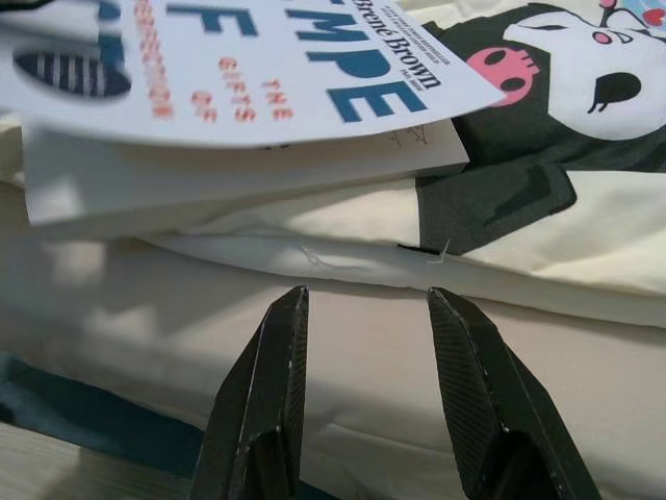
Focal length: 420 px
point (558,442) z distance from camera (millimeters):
66
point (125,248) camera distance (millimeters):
209
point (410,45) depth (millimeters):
206
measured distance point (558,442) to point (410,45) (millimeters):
189
